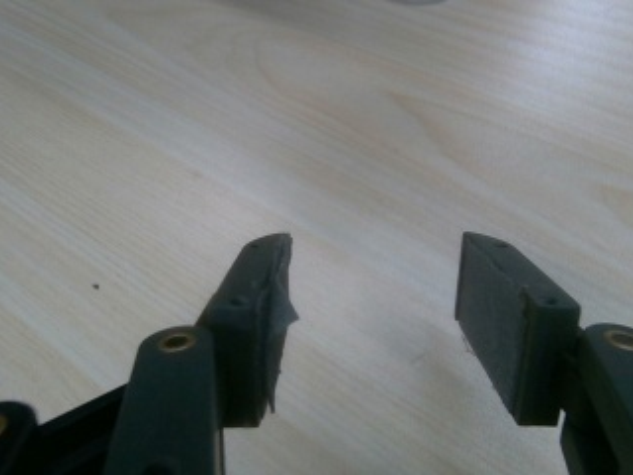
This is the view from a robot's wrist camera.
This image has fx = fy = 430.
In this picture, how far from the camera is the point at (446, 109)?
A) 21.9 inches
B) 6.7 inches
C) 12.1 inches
B
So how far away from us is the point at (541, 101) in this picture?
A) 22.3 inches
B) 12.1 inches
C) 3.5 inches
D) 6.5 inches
D
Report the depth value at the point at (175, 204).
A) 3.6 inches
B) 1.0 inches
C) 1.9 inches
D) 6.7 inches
D
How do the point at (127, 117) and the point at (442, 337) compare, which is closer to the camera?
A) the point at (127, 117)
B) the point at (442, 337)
B
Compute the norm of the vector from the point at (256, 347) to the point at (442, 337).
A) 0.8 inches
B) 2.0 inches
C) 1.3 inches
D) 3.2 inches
D
